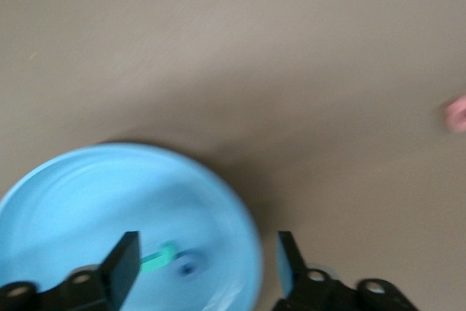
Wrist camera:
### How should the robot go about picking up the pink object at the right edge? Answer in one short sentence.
Move right to bring it fully into view before closing the gripper around it.

### Give me the range from the camera to the blue plate near (56, 196). I need it in centimeters.
21.5

### In this wrist-cam shot, is the blue plate near (56, 196) on the left or the right side of the fingers?
left

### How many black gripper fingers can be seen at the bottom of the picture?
Two fingers

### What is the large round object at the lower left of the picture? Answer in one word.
Plate

